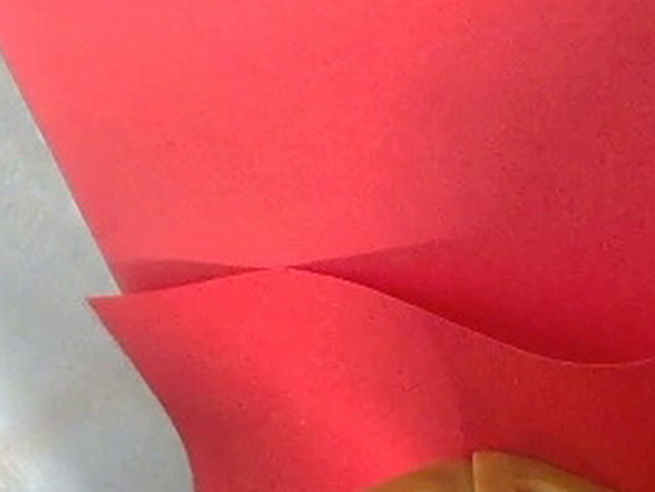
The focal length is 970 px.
A string stretched from the point at (28,468) to the point at (45,38) would measure 12.2 centimetres.
Of the point at (449,178) and the point at (25,325), the one sitting further away is the point at (25,325).
Compared with the point at (45,38), the point at (136,392) is farther from the lens by 3.2 centimetres.
Of the point at (469,313) and the point at (249,389), the one with the larger depth is the point at (249,389).
The point at (28,468) sits 21.8 centimetres from the camera.
The segment joining the point at (449,178) and the point at (469,313) has a length of 1.3 centimetres.
The point at (25,325) and the point at (136,392) sit about 3.3 centimetres from each other.
